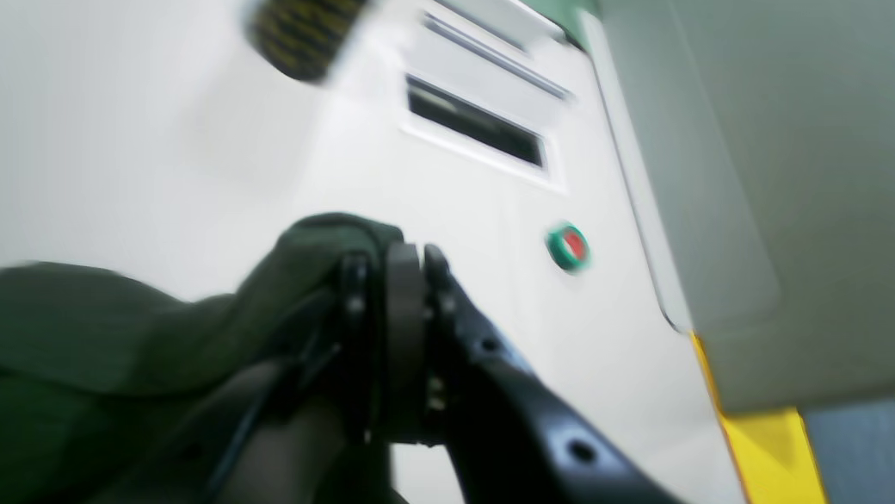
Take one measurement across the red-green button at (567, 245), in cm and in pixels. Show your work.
Actual size ~ 5.1 cm
Edges: (557, 228), (580, 268)
Size in the image = sqrt((580 - 557)**2 + (268 - 228)**2) = 46 px
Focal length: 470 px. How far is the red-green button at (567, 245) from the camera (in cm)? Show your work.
Distance = focal length * actual size / size in the image = 470 * 5.1 / 46 = 52.1 cm
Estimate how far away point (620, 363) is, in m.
0.510
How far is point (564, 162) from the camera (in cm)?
59.8
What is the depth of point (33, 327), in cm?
23.2
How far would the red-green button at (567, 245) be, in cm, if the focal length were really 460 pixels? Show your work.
Distance = focal length * actual size / size in the image = 460 * 5.1 / 46 = 51.0 cm
